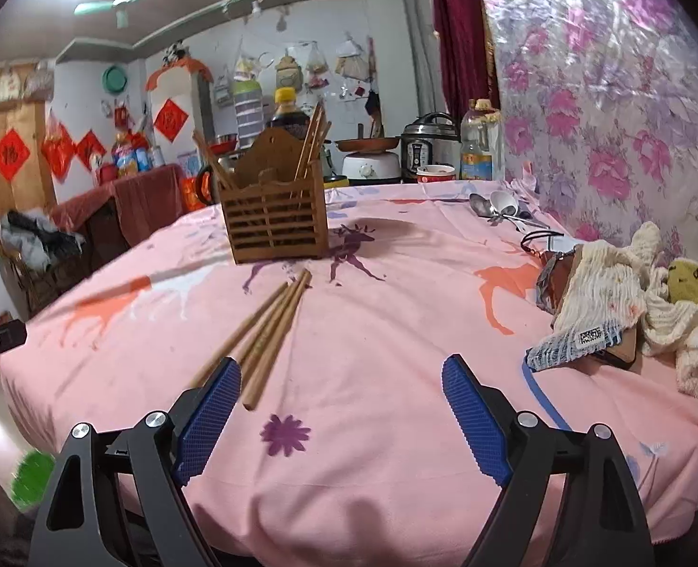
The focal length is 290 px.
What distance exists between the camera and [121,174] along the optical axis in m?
1.411

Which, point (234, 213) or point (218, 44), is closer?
point (234, 213)

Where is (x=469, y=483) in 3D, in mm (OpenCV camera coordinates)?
(65, 106, 118)

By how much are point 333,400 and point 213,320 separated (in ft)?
0.576

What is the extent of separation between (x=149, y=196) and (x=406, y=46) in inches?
91.67

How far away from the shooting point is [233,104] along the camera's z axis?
7.356 ft

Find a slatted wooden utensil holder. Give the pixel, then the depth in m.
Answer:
(276, 220), 0.397 m

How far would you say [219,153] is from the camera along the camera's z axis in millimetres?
2059

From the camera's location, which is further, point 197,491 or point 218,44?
point 218,44

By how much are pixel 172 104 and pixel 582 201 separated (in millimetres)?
2963

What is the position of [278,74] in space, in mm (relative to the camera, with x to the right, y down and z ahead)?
(-624, -1886, 2077)

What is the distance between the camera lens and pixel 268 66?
2074mm

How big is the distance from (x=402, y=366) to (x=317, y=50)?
2805 millimetres

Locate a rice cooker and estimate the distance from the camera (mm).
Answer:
(430,149), 929 mm

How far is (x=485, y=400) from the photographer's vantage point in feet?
0.261

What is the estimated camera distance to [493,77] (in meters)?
0.592

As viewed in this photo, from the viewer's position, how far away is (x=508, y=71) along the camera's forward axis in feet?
1.701

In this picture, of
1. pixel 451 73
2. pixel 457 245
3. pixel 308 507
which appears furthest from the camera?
pixel 451 73

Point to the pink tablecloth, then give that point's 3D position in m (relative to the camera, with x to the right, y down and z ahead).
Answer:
(389, 310), at (0.039, 0.026, 0.277)

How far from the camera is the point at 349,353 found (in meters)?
0.229
